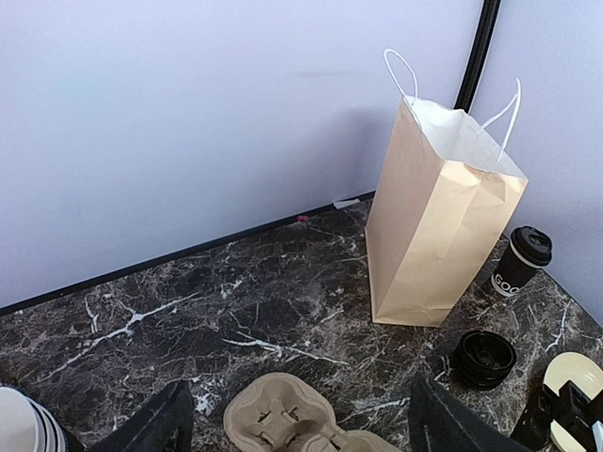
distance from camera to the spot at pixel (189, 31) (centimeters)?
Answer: Roughly 33.2 cm from the viewpoint.
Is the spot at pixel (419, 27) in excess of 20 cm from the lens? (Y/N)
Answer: Y
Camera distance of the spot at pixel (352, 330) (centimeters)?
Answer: 44.3 cm from the camera.
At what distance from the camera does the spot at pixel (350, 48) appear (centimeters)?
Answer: Estimated at 46.4 cm.
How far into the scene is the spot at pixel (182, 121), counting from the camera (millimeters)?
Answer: Roughly 404 mm from the viewpoint.
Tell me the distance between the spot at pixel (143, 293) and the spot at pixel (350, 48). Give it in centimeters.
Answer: roughly 50.4 cm
